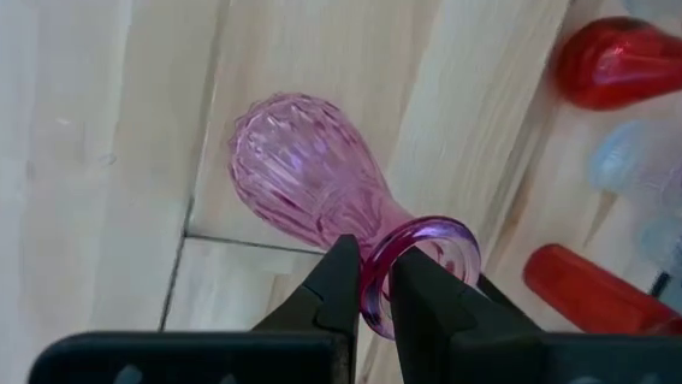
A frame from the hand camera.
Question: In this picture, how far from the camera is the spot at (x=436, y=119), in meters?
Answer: The camera is 0.25 m from the spot at (x=436, y=119).

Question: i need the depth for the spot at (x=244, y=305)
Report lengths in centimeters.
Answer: About 30 cm from the camera.

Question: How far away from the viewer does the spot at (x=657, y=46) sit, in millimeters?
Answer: Close to 246 mm.

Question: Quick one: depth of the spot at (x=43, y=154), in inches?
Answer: Estimated at 9 in.

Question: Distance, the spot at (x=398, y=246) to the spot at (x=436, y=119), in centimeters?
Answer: Around 17 cm.

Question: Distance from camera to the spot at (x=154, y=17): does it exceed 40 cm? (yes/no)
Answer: no

